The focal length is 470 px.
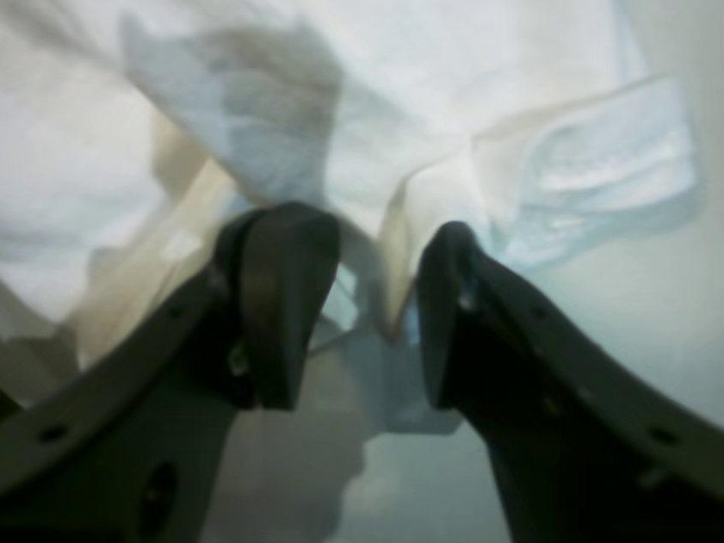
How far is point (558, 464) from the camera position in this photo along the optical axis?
66 mm

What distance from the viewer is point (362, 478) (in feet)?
0.530

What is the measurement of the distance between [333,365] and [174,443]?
73 millimetres

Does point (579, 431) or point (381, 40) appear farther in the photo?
point (381, 40)

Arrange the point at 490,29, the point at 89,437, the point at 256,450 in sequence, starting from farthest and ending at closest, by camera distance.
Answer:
the point at 256,450 → the point at 490,29 → the point at 89,437

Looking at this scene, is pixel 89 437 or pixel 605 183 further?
pixel 605 183

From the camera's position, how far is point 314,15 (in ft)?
0.339

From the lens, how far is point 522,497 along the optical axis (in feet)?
0.256

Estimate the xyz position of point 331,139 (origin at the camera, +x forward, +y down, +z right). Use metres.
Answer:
(0.107, -0.030, -0.007)

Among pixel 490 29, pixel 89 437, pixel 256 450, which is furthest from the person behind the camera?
pixel 256 450

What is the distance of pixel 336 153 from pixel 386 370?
68mm

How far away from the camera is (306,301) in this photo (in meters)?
0.096

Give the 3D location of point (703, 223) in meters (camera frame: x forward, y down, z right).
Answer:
(0.118, -0.013, 0.089)

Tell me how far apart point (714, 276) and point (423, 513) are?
4.78 inches

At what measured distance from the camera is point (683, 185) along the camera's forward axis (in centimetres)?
11.2

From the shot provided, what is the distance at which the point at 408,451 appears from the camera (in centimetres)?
15.6

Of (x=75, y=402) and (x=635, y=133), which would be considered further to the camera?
(x=635, y=133)

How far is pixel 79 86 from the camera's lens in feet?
0.384

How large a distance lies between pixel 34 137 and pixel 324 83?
0.074m

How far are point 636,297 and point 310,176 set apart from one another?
9.5 centimetres

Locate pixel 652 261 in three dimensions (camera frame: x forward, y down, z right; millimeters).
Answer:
(123, -3, 78)

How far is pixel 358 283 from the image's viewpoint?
120 mm

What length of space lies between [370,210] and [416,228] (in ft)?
0.039
